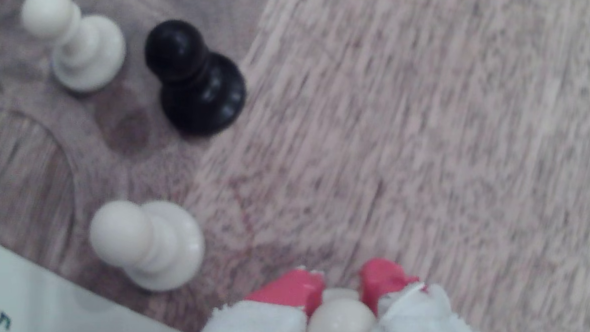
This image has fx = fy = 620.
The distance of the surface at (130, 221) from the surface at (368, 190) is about 2 in.
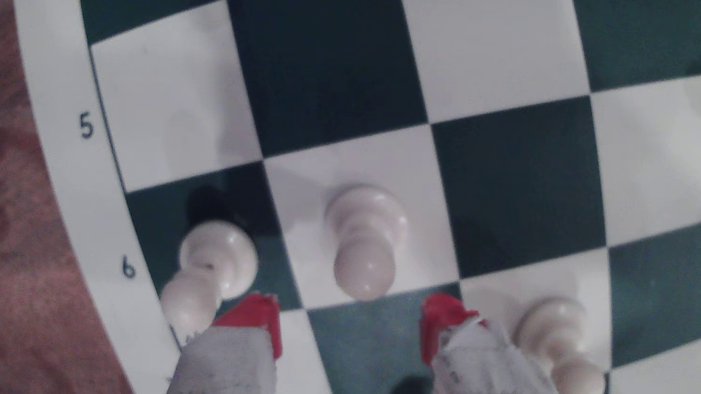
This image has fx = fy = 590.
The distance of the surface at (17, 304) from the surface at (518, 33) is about 6 in.
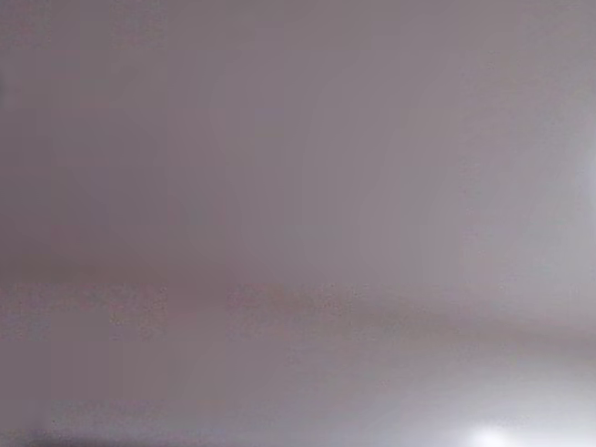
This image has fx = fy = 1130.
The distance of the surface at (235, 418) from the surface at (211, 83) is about 23 in.
